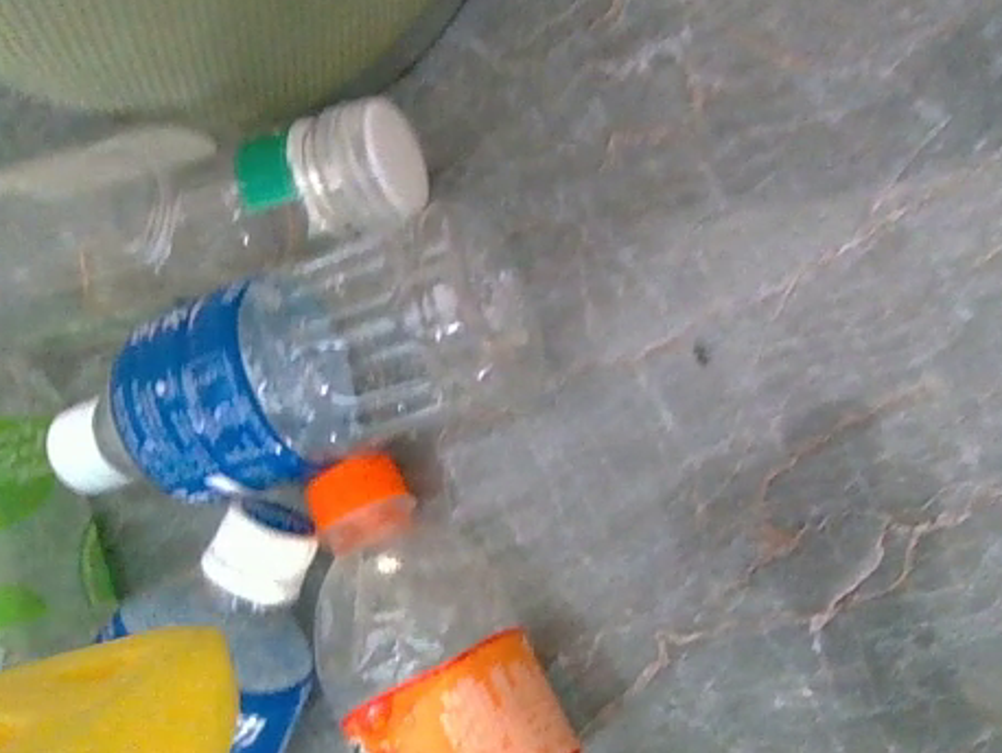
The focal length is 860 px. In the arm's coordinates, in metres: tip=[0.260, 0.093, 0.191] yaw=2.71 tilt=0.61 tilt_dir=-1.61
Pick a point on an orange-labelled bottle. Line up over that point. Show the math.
Orange-labelled bottle: at (458, 732)
Spot straight below the gripper: (776, 520)
Error right in the image ~ -0.080 m
Error up in the image ~ -0.053 m
Image right, in the arm's axes = (cos(yaw), sin(yaw)) = (cos(2.71), sin(2.71)) = (-0.908, 0.418)
Image up, in the arm's axes = (-sin(yaw), cos(yaw)) = (-0.418, -0.908)
Move = error right * image right + error up * image up = -0.080 * (-0.908, 0.418) + (-0.053) * (-0.418, -0.908) = (0.095, 0.015) m
Target = tip + move = (0.260, 0.093) + (0.095, 0.015) = (0.355, 0.108) m
Distance to move = sqrt(0.095**2 + 0.015**2) = 0.096 m
Already lined up (within 0.02 m)? 0.096 >= 0.02, so no
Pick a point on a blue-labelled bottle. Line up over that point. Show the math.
Blue-labelled bottle: at (276, 635)
Spot straight below the gripper: (776, 520)
Error right in the image ~ -0.151 m
Error up in the image ~ -0.035 m
Image right, in the arm's axes = (cos(yaw), sin(yaw)) = (cos(2.71), sin(2.71)) = (-0.908, 0.418)
Image up, in the arm's axes = (-sin(yaw), cos(yaw)) = (-0.418, -0.908)
Move = error right * image right + error up * image up = -0.151 * (-0.908, 0.418) + (-0.035) * (-0.418, -0.908) = (0.152, -0.031) m
Target = tip + move = (0.260, 0.093) + (0.152, -0.031) = (0.412, 0.062) m
Distance to move = sqrt(0.152**2 + (-0.031)**2) = 0.155 m
Already lined up (within 0.02 m)? 0.155 >= 0.02, so no
